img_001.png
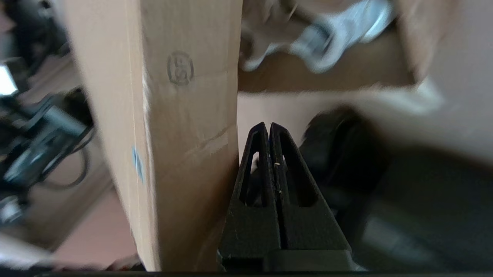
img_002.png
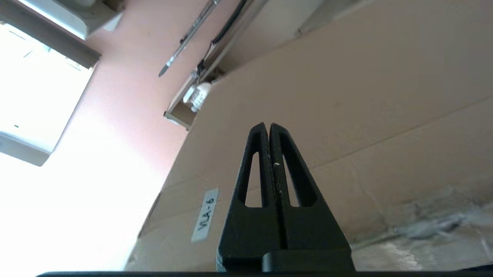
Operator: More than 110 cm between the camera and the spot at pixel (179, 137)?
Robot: Yes
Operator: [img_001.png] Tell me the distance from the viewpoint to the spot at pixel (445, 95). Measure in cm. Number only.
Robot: 32.6
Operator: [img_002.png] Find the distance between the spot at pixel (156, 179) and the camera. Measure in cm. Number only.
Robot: 189.8
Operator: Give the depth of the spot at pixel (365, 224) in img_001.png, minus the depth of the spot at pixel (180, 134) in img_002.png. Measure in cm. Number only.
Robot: -144.6
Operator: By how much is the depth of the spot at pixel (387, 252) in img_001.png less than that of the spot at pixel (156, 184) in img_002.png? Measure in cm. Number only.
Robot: 167.6
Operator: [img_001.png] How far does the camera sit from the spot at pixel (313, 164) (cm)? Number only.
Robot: 37.4
